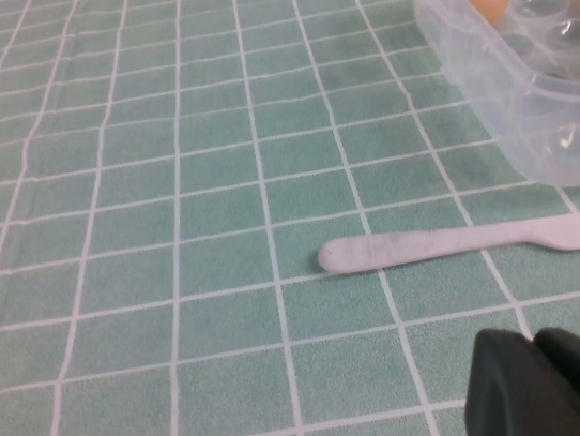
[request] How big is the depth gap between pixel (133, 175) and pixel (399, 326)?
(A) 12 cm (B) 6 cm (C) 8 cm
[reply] (A) 12 cm
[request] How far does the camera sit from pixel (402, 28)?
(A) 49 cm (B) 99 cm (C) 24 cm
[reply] (A) 49 cm
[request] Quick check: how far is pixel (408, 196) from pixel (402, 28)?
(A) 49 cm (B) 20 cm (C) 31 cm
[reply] (B) 20 cm
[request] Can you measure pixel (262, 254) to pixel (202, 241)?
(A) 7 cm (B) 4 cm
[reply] (B) 4 cm
